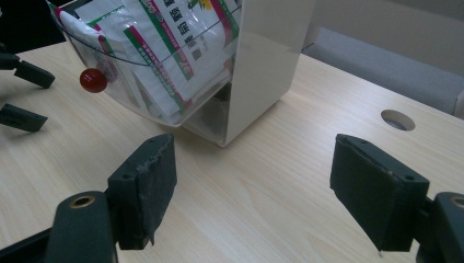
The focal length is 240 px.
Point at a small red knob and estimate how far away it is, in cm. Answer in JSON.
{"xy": [94, 82], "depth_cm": 16.5}
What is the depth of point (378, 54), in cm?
201.5
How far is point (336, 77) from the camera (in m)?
0.442
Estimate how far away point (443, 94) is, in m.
1.641
